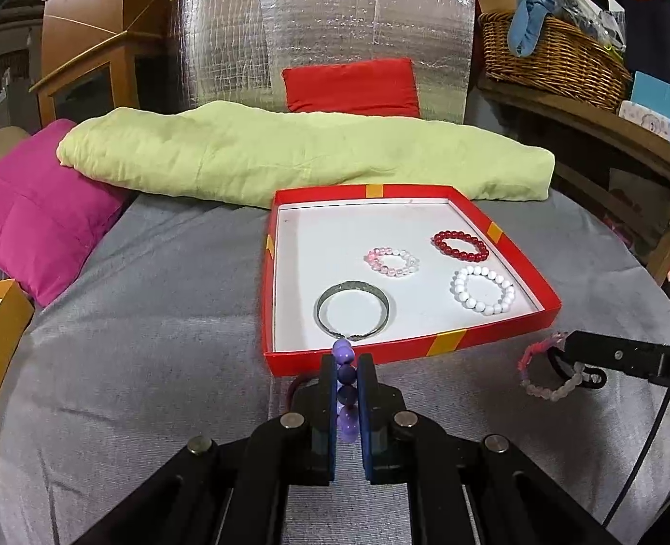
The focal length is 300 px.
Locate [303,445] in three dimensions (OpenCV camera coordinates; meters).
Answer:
(-0.009, 0.049, 0.073)

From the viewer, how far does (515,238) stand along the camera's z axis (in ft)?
1.20

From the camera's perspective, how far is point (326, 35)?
72.5cm

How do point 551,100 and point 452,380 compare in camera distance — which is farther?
point 551,100

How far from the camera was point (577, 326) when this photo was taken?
0.23m

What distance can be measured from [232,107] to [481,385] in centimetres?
72.4

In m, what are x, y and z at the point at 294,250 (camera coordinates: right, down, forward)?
(-0.045, -0.024, 0.329)

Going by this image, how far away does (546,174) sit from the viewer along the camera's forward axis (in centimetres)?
44.0

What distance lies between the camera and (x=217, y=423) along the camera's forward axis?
0.17 m

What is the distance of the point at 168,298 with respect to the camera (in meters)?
0.27

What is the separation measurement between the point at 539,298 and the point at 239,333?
11.47 inches

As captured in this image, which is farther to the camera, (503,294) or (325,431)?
(503,294)

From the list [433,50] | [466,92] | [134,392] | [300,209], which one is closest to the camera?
[134,392]

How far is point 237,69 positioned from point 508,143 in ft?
2.73

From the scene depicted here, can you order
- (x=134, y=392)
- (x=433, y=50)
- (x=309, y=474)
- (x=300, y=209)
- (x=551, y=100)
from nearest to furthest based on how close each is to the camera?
(x=309, y=474) → (x=134, y=392) → (x=300, y=209) → (x=551, y=100) → (x=433, y=50)

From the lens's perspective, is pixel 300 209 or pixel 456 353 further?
pixel 300 209

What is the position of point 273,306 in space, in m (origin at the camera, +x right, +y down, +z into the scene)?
(-0.055, 0.030, 0.259)

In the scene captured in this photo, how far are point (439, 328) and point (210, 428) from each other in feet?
0.65

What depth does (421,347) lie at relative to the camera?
20.7 centimetres

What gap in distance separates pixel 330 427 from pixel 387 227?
12.20 inches

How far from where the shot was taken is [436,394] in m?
0.19

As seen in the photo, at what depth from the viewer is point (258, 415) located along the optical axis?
0.600 ft

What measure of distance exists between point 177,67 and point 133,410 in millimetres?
1029
